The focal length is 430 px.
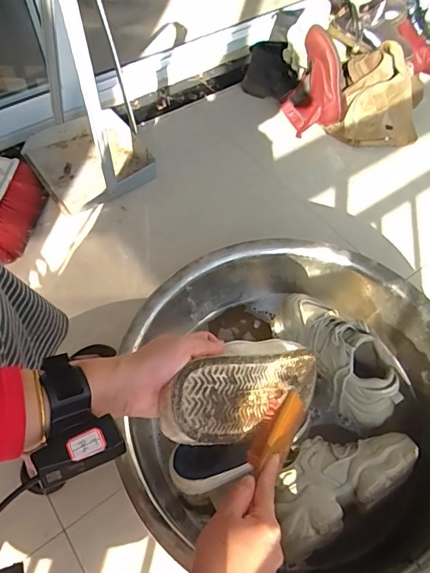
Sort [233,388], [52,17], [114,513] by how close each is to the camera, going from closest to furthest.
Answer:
[233,388]
[114,513]
[52,17]

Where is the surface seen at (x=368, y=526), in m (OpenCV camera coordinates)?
(0.244, 0.382, 0.687)

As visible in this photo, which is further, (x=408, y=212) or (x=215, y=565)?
(x=408, y=212)

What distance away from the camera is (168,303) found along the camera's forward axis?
0.773m

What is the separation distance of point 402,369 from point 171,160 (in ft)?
2.615

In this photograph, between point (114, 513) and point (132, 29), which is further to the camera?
point (132, 29)

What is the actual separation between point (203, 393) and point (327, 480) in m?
0.352

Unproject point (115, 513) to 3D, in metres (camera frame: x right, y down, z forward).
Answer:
(-0.165, 0.375, 0.716)

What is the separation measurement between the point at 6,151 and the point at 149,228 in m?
0.474

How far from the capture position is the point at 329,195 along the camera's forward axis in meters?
1.133

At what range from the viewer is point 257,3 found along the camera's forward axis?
5.754 feet

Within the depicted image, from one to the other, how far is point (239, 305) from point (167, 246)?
0.847 feet

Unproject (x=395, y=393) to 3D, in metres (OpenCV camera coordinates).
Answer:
(0.289, 0.172, 0.694)

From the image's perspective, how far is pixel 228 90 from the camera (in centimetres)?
137.9

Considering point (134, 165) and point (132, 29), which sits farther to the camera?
point (132, 29)

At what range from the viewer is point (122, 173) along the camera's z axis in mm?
1171

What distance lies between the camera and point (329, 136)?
4.138 ft

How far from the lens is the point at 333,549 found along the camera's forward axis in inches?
26.60

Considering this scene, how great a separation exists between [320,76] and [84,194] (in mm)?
727

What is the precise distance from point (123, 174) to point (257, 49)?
1.867ft

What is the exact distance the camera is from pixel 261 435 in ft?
1.563

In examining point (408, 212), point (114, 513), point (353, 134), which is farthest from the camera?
point (353, 134)

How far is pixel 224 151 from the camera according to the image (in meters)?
1.239
